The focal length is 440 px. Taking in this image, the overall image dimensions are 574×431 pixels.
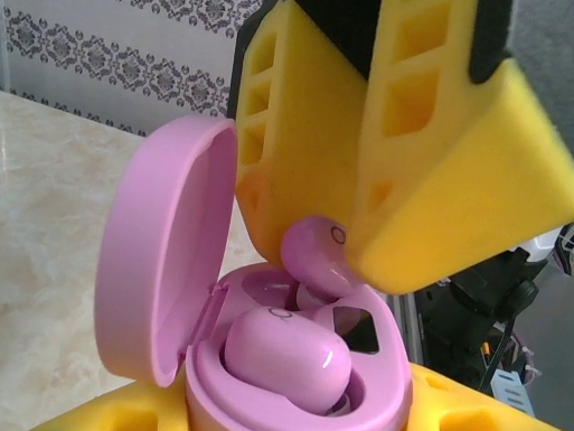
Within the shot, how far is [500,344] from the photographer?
454 millimetres

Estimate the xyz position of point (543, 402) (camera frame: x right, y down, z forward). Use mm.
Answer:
(279, 203, 463)

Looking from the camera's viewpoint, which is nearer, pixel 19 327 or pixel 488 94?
pixel 488 94

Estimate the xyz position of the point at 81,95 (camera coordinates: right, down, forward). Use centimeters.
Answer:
(-35.7, -20.7, 77.1)

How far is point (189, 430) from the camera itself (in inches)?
2.58

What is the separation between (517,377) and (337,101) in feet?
1.623

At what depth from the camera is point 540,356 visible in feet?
1.732

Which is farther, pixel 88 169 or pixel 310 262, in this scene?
pixel 88 169

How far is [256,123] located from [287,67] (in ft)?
0.049

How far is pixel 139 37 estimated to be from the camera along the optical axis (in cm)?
70.6

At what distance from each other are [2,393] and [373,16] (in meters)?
0.361

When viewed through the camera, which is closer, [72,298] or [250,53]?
[250,53]

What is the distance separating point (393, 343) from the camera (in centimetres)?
8.2

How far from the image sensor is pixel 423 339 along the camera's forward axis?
0.483m

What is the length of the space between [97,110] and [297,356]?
0.813 m

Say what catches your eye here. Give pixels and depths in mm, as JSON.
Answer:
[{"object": "lid", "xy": [150, 261], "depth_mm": 55}]

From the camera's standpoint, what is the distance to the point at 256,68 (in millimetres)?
115

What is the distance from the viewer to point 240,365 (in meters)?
0.068
